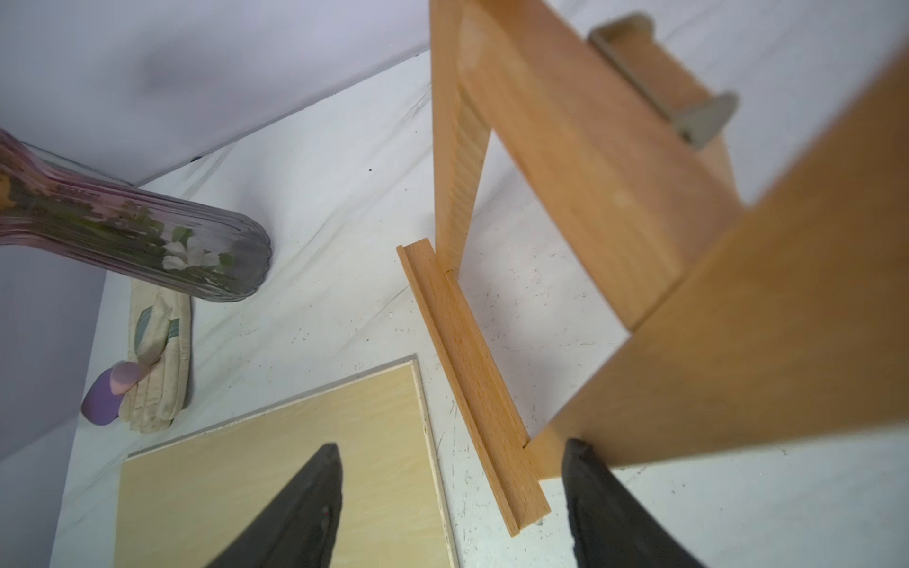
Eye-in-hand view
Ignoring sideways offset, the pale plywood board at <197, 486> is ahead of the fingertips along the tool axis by 16.0 centimeters.
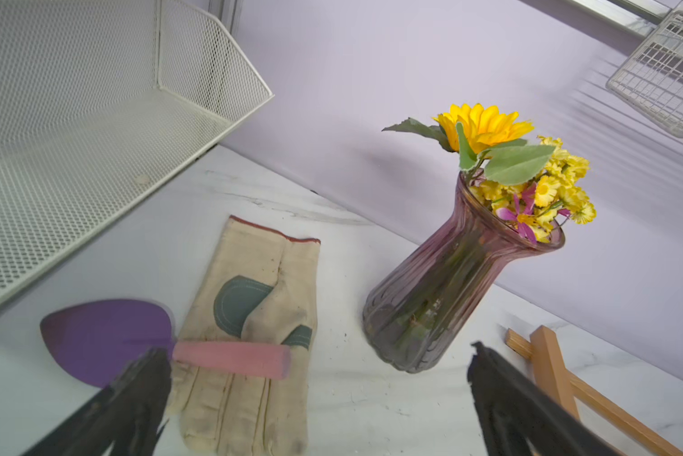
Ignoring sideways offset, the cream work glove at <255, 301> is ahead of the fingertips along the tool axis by 18.8 centimeters.
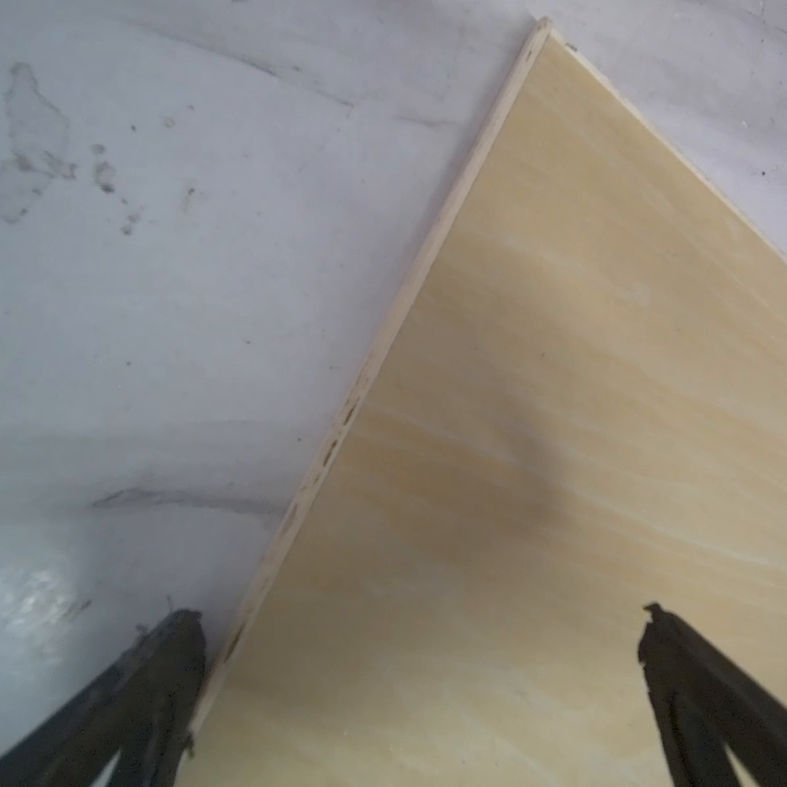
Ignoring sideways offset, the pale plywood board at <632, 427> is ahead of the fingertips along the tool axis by 5.0 centimeters.
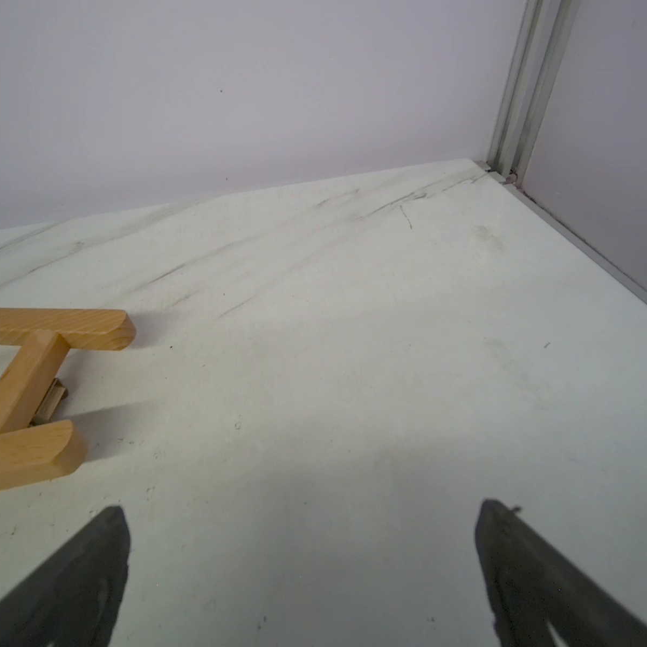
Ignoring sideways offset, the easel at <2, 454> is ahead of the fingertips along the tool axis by 4.8 centimeters.
